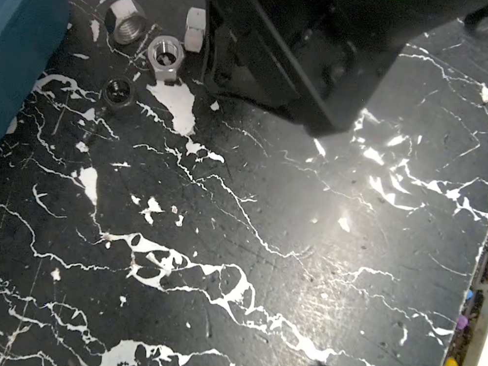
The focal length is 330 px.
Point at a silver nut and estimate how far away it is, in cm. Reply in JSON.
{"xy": [125, 19], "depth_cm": 20.3}
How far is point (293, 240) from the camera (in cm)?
20.8
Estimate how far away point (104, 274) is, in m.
0.198
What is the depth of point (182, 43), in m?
0.226
